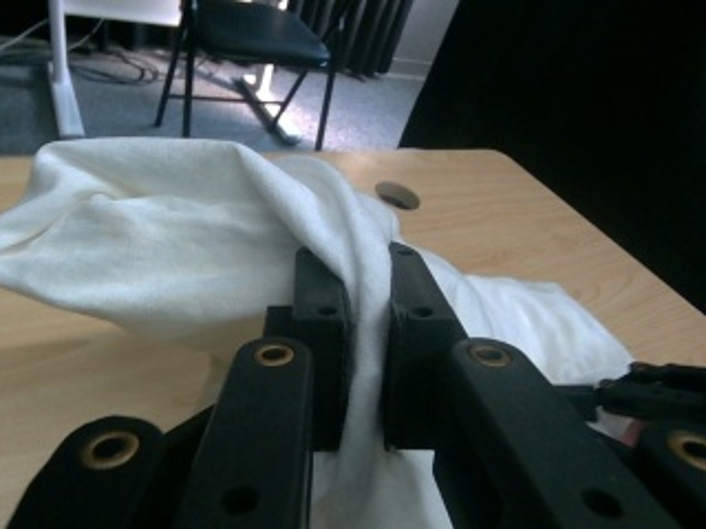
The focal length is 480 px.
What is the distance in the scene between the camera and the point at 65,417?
0.231 metres

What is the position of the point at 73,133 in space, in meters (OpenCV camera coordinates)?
(-0.843, -0.397, 1.369)

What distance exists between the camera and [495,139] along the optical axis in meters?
1.486

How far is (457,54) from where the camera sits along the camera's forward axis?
1.479 metres

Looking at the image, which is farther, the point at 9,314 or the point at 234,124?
the point at 234,124

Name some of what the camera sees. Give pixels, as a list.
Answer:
- cloth [162,232]

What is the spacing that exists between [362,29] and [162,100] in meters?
1.265

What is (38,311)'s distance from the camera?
26.8 centimetres

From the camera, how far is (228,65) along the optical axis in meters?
2.173

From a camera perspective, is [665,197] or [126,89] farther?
[126,89]

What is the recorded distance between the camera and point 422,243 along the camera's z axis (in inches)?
17.87

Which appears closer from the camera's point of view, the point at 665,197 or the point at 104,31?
the point at 665,197

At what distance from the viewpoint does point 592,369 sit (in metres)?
0.335

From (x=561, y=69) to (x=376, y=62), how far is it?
143.9 centimetres

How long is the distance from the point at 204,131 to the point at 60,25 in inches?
21.47

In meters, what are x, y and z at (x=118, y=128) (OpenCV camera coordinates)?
(-0.771, -0.446, 1.503)

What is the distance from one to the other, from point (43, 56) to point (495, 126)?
165.7 centimetres

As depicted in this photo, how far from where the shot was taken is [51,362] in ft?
0.816
